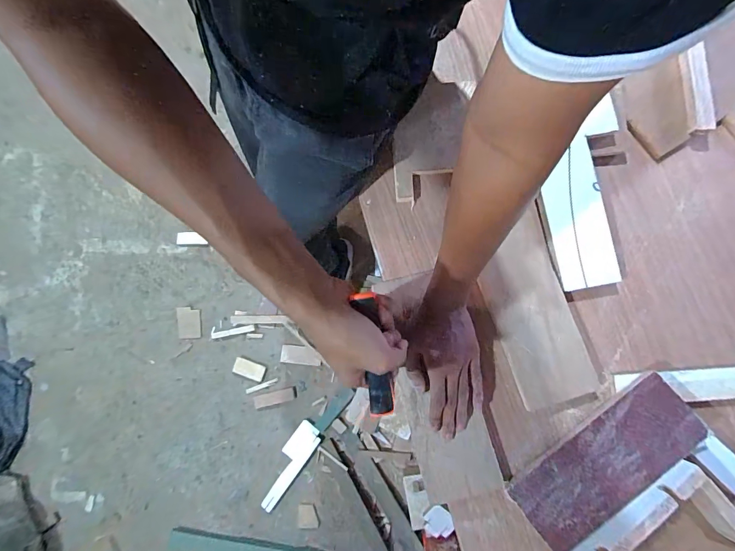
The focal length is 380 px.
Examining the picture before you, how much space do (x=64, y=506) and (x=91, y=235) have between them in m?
0.86

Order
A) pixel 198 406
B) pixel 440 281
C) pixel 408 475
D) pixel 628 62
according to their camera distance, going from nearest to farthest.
pixel 628 62 → pixel 440 281 → pixel 408 475 → pixel 198 406

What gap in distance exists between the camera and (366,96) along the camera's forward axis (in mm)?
408

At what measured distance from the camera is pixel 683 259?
540 mm

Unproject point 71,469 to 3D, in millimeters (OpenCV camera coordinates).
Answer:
(-919, 601, 1173)

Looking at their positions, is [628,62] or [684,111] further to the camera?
[684,111]

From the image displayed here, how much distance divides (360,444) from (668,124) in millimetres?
1068

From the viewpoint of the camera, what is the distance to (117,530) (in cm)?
114.9

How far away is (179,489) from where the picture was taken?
1161 mm

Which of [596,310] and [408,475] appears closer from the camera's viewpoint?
[596,310]

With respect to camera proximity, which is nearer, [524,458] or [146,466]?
[524,458]

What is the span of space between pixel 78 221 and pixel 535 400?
1525 mm

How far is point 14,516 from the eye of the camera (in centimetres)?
107.6

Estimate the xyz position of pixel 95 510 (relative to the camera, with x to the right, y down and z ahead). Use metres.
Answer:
(-0.827, 0.715, 1.151)

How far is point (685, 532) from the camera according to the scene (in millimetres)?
473

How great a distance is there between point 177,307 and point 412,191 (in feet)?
3.38

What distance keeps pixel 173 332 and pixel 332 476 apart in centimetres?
68.8

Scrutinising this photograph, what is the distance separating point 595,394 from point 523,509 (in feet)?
0.57

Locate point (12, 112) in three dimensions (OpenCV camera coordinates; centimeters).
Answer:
(-137.4, -63.1, 146.4)

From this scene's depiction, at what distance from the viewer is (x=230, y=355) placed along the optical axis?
1245 mm

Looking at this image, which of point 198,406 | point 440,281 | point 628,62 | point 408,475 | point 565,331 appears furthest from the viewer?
point 198,406

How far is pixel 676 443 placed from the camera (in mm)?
456

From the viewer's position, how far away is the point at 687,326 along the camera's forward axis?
1.703ft
